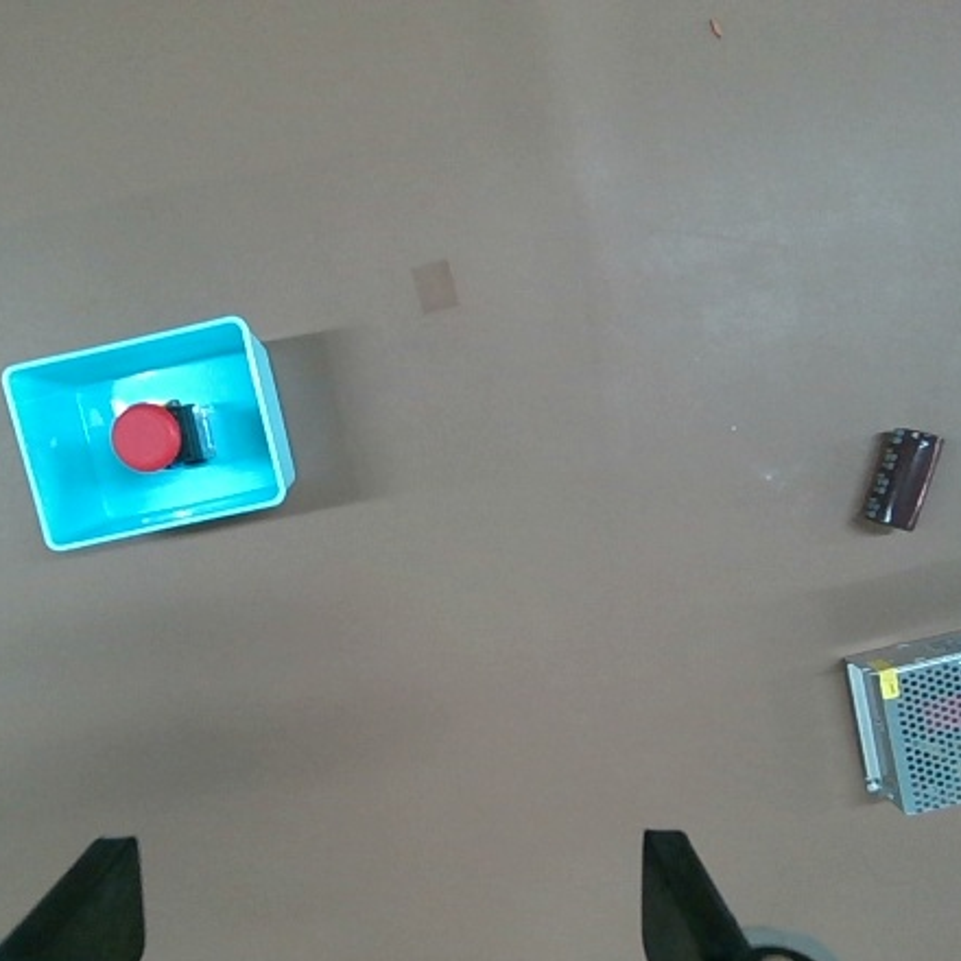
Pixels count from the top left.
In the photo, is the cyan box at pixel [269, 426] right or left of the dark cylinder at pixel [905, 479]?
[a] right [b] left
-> b
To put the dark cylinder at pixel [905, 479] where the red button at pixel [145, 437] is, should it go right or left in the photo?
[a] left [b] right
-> a
